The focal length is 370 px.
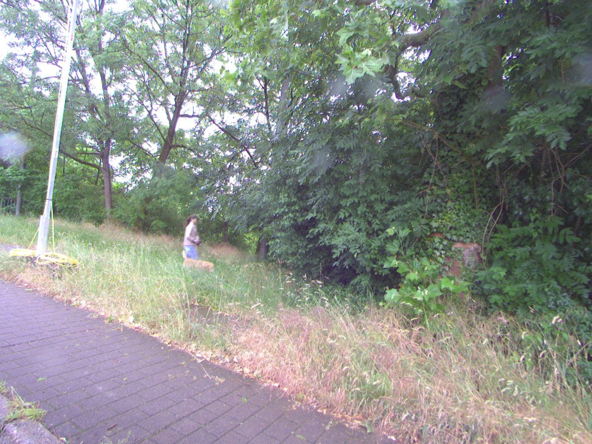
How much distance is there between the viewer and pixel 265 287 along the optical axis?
6121 millimetres

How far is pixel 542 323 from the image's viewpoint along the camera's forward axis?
11.6 feet

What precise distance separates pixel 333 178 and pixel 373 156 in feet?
3.54

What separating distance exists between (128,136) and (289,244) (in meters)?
12.3

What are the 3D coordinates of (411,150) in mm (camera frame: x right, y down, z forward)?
(1473, -878, 4775)

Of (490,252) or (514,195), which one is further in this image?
(490,252)

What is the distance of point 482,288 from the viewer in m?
4.12

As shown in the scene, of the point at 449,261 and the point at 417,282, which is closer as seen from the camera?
the point at 417,282

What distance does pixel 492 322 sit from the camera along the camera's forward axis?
3.89 metres

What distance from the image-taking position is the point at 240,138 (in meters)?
5.00

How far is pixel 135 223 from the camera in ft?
47.1

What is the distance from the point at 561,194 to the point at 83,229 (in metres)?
14.3

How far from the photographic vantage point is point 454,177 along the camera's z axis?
4336 millimetres

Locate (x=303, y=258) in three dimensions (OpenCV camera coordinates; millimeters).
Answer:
(122, 557, 5802)

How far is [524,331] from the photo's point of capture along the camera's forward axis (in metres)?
3.62

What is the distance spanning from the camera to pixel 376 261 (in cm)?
459

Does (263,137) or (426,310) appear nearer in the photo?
(426,310)

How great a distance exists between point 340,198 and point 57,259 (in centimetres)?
438

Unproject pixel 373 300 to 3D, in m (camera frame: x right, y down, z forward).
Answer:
(0.97, 0.95, 4.58)

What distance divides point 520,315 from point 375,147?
2.23 m

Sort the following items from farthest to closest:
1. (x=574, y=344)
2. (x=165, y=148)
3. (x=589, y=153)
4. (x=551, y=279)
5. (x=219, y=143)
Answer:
(x=165, y=148) > (x=219, y=143) > (x=589, y=153) > (x=551, y=279) > (x=574, y=344)

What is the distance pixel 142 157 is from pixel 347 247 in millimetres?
14718

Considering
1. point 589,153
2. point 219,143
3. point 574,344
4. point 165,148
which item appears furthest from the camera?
point 165,148
